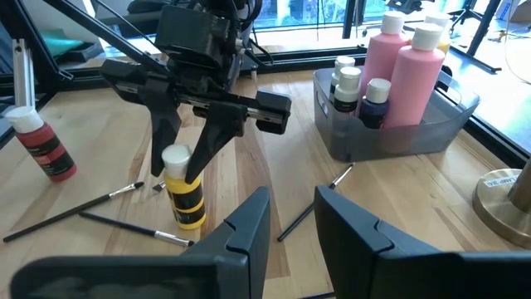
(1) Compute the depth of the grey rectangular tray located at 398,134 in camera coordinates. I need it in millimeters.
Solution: Roughly 342 mm
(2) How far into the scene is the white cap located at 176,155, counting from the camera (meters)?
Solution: Roughly 0.241 m
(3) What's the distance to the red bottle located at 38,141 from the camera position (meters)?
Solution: Roughly 0.318 m
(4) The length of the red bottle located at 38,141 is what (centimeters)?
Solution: Roughly 10.1 cm
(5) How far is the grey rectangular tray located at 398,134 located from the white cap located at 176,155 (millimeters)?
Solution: Roughly 269 mm
